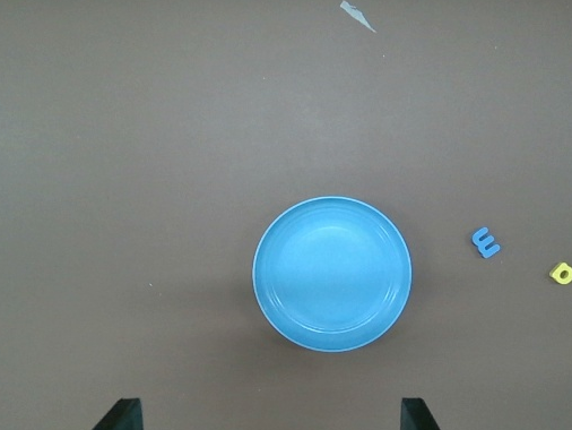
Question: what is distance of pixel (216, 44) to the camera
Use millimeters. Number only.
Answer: 561

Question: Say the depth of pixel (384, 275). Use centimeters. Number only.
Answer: 55.2

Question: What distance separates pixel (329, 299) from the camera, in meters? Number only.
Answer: 0.559

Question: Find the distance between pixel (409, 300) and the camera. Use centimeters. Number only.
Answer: 56.1

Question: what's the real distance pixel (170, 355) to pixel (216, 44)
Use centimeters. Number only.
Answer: 40.8

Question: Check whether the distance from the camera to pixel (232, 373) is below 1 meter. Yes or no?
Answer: yes

